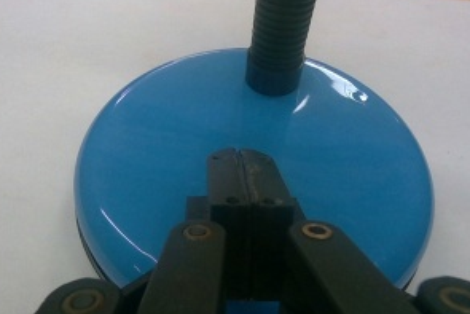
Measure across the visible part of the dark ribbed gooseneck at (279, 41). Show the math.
Physical size ≈ 2.2 cm
Edges: (251, 37), (305, 45)
Size in pixels = √((305 − 251)² + (45 − 37)²) = 55 px
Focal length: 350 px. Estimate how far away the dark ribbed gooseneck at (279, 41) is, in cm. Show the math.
Depth = focal length × physical size ÷ size in pixels = 350 × 2.2 ÷ 55 = 14.0 cm
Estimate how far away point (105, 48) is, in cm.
21.4
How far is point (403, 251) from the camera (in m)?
0.112
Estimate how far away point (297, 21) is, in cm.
13.0
